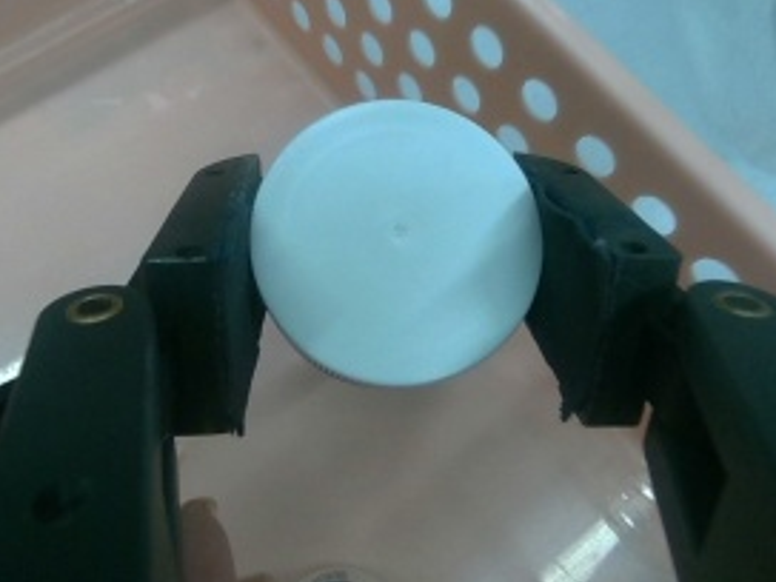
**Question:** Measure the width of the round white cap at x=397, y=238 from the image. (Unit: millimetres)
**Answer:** around 38 millimeters

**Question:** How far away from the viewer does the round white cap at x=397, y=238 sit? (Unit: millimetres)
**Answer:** around 78 millimeters

